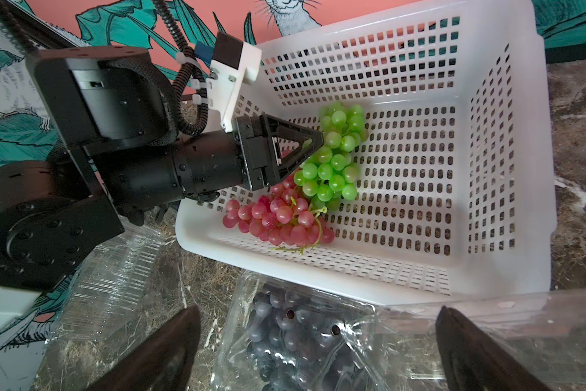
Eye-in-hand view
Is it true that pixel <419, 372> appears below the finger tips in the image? yes
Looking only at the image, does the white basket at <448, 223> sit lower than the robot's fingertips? no
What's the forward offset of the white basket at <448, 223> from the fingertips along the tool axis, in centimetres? 15.6 centimeters
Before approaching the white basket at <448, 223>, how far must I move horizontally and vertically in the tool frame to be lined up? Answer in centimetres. right 14.4 centimeters, down 6.7 centimeters
